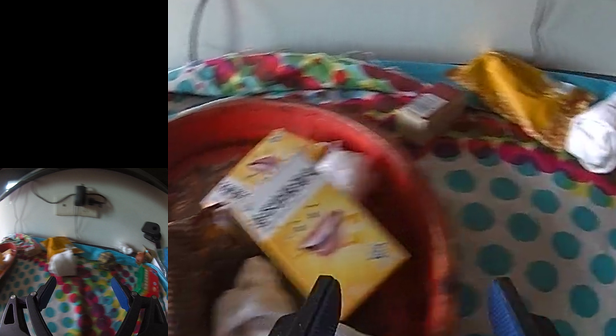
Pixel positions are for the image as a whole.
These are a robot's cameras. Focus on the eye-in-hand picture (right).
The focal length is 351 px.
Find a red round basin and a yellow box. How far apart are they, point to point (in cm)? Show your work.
Red round basin: at (425, 195), depth: about 21.4 cm
Yellow box: at (311, 221), depth: about 17.9 cm
Difference across the image: about 6.2 cm
Depth difference = 21.4 - 17.9 = 3.5 cm
Distance = sqrt(difference across the image^2 + depth difference^2) = sqrt(6.2^2 + 3.5^2) = 7.1 cm
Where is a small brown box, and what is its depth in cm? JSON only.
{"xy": [431, 115], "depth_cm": 28.4}
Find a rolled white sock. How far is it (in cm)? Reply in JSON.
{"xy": [604, 133], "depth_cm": 25.0}
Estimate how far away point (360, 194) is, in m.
0.232
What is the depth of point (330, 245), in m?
0.178
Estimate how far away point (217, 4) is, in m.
0.315
